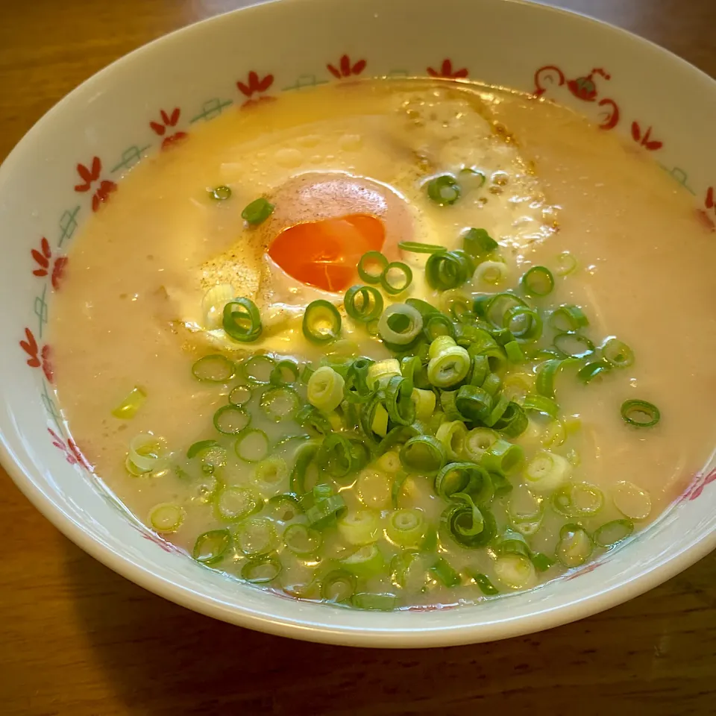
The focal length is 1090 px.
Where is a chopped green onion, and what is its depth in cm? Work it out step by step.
Pixel: (464, 482)
Endpoints: (435, 477), (491, 487)
Apparent size = √((491 − 435)² + (487 − 477)²) = 57 px
Real size ≈ 1.3 cm
Depth = focal length × real size ÷ apparent size = 1090 × 1.3 ÷ 57 = 24.9 cm
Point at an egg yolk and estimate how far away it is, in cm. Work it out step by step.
Pixel: (327, 250)
Endpoints: (276, 262), (385, 233)
Apparent size = √((385 − 276)² + (262 − 233)²) = 113 px
Real size ≈ 3.0 cm
Depth = focal length × real size ÷ apparent size = 1090 × 3.0 ÷ 113 = 28.9 cm
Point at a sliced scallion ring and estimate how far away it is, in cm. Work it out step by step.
Pixel: (242, 320)
Endpoints: (234, 298), (250, 342)
Apparent size = √((250 − 234)² + (342 − 298)²) = 47 px
Real size ≈ 1.2 cm
Depth = focal length × real size ÷ apparent size = 1090 × 1.2 ÷ 47 = 27.8 cm
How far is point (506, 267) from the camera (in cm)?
28.5
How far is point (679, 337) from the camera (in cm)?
27.6
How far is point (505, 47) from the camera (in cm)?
31.5
